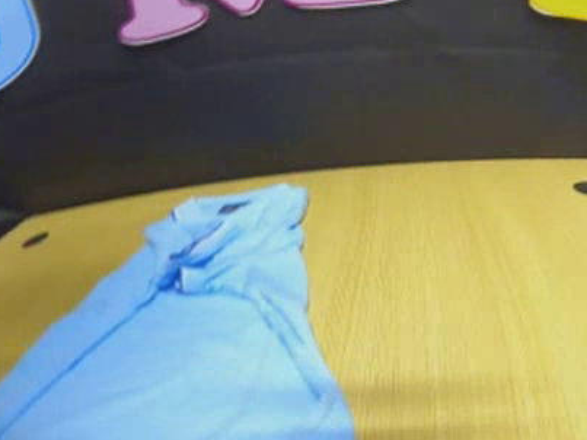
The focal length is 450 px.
Which lies at a shorter distance from the camera: the point at column 385, row 261 or the point at column 98, row 160?
=> The point at column 385, row 261.
Find the distance between the point at column 322, row 357 and the point at column 385, row 261. Measure in cm. Round it. Spell it out.
=> Fifteen centimetres.
distance camera the point at column 482, row 262
Measure in cm. Round it. Spell it out.
=> Thirty-eight centimetres.
Straight-line distance, the point at column 392, row 439 to the point at column 482, row 262 (cm)? Round it. Spell it out.
=> Twenty-two centimetres.
